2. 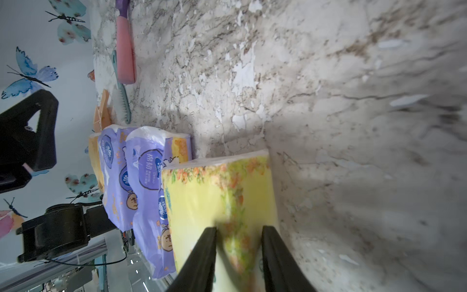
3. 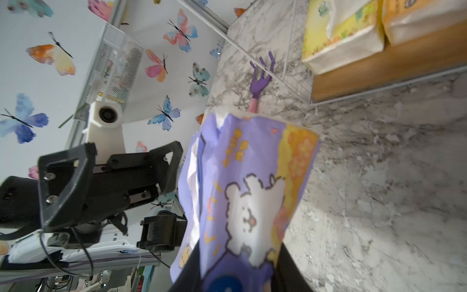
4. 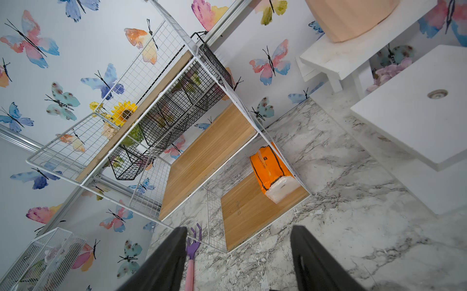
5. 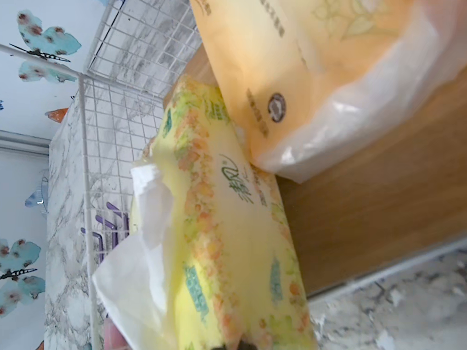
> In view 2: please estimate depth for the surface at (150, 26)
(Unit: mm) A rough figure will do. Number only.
239
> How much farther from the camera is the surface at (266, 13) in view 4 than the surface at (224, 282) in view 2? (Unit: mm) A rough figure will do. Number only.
425
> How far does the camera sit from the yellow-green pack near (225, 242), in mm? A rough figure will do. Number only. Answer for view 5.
101
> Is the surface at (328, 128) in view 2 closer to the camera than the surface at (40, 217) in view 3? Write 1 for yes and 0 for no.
1
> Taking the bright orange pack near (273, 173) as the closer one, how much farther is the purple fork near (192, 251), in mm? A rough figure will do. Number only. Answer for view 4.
146
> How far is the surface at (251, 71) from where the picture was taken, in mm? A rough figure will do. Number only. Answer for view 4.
610
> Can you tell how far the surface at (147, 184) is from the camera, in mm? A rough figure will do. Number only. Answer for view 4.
910
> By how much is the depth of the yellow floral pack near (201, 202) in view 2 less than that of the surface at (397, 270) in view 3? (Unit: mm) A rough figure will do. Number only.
68
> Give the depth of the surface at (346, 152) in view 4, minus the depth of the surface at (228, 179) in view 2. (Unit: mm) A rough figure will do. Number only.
346
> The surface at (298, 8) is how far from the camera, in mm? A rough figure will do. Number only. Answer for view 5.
116
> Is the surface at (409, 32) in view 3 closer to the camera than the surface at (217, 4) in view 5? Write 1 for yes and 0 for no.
0
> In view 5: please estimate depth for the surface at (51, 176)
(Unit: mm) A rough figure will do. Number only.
630
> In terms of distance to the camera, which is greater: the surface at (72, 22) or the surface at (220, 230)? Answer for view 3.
surface at (72, 22)
